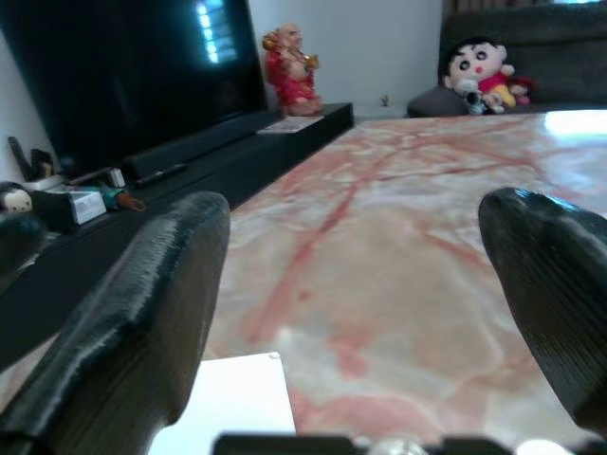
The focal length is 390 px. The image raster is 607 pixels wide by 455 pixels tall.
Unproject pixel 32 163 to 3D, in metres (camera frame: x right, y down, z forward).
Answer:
(-0.779, -0.169, 1.093)

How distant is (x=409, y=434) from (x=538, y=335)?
0.454 ft

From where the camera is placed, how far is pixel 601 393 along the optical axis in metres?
0.06

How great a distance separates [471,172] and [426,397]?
13.53 inches

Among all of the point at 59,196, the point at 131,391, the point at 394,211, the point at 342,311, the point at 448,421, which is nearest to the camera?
the point at 131,391

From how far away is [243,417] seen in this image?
0.20 meters

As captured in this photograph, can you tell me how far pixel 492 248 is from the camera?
96 millimetres

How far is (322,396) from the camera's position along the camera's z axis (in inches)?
8.55

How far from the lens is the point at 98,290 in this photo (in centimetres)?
6.0

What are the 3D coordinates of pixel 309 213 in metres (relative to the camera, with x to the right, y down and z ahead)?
(0.008, -0.010, 0.441)

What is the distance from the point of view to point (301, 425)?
203 millimetres

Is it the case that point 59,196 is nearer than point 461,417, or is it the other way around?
point 461,417

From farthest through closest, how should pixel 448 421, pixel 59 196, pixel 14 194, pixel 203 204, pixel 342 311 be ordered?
pixel 14 194
pixel 59 196
pixel 342 311
pixel 448 421
pixel 203 204

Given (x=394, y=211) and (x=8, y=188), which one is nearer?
(x=394, y=211)

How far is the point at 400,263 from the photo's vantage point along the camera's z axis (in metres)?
0.32

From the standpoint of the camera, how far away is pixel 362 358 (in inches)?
9.37

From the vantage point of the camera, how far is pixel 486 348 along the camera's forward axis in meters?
0.23

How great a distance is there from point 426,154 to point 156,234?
546 millimetres

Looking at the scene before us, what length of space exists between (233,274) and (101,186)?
0.98 meters

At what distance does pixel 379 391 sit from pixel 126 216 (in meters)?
0.92

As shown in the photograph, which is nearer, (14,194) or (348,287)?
(348,287)

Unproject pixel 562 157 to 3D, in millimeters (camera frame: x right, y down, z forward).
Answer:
(325, -81, 474)
